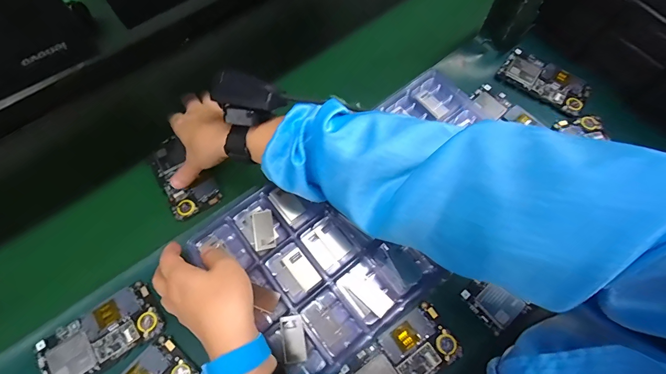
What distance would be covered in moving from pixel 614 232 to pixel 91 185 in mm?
694

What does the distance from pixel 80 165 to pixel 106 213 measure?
0.092m

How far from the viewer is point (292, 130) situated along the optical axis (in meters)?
0.313

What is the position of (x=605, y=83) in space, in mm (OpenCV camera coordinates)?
(384, -146, 479)

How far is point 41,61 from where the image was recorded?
1.461 feet

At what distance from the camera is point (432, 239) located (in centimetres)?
25.5

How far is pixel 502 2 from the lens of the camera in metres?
0.458

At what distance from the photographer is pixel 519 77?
50.5 centimetres

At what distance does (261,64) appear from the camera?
0.779 metres

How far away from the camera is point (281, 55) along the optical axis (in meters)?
0.813

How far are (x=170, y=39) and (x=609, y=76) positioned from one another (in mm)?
715

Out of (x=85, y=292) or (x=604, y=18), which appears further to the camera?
(x=85, y=292)

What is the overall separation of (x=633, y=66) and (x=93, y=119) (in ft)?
2.716

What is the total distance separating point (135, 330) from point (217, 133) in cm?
23.6

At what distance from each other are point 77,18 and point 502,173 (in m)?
0.546

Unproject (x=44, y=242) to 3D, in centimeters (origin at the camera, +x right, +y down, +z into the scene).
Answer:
(-44.7, 8.7, 52.9)

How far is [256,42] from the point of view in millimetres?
768

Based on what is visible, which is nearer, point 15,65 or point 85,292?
point 15,65

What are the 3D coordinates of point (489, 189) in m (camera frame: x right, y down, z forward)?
(0.101, 0.002, 0.220)

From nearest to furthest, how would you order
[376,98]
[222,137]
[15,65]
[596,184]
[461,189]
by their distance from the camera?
1. [596,184]
2. [461,189]
3. [222,137]
4. [15,65]
5. [376,98]

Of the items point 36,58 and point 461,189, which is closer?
point 461,189

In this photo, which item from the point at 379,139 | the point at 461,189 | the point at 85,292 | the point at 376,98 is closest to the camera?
the point at 461,189

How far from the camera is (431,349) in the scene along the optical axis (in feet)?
1.205
